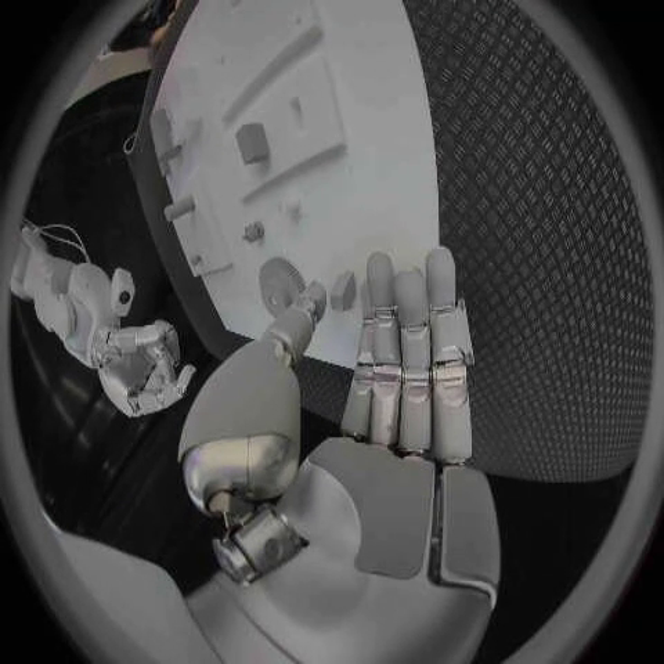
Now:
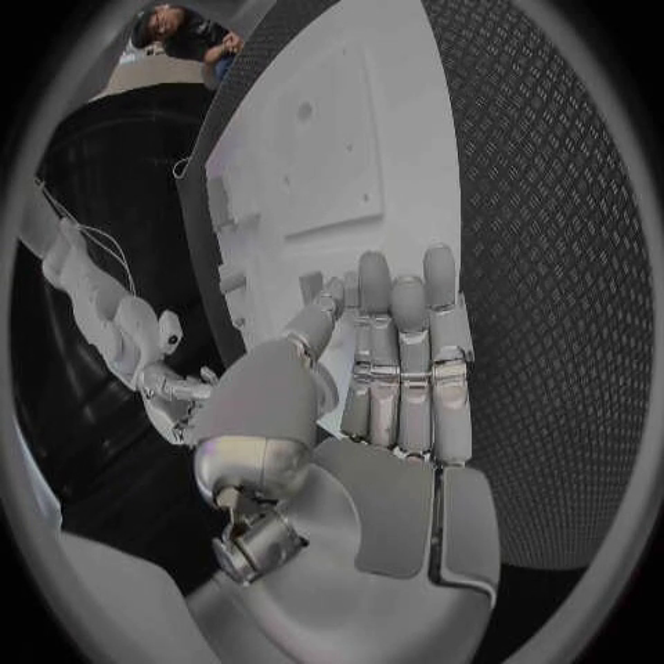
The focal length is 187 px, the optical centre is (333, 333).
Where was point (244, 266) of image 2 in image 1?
[191, 188]
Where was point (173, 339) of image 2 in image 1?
[125, 296]
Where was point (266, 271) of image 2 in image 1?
[212, 178]
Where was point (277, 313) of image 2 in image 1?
[227, 220]
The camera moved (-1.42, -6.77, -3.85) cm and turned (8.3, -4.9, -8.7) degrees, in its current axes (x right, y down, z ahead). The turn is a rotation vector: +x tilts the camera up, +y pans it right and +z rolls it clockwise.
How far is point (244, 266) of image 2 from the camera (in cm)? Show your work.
Same point in image 1: (191, 188)
Lens distortion: too large to triangulate
Estimated depth: about 23.2 cm
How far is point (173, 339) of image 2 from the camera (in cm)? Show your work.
Same point in image 1: (125, 296)
Lens distortion: too large to triangulate
Estimated depth: about 23.2 cm
